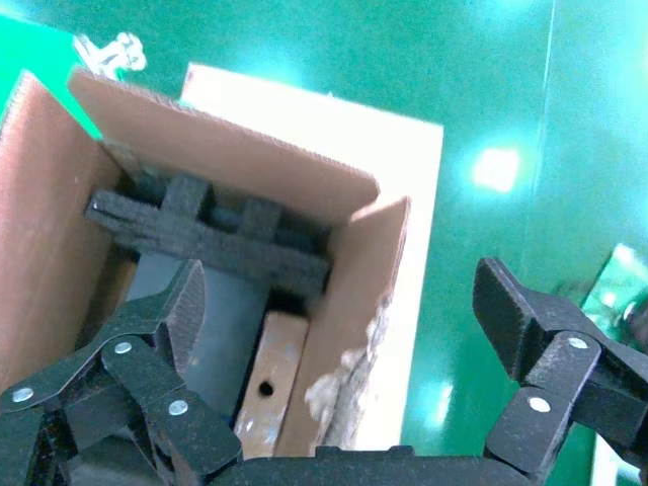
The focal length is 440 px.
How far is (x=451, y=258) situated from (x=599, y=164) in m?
0.265

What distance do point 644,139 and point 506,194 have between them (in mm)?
239

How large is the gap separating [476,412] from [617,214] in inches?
13.48

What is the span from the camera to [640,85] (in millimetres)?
652

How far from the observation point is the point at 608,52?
0.646 meters

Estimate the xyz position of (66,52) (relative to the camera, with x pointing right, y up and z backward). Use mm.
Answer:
(-277, 205, -465)

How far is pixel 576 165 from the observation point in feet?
2.036

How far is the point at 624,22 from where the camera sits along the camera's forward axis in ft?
2.155

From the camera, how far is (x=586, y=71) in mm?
635

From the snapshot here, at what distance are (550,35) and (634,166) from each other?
222 millimetres

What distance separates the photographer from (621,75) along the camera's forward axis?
2.122ft

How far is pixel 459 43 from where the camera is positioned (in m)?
0.601

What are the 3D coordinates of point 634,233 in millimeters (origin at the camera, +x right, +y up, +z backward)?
(439, 13, -632)

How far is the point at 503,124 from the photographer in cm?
60.4
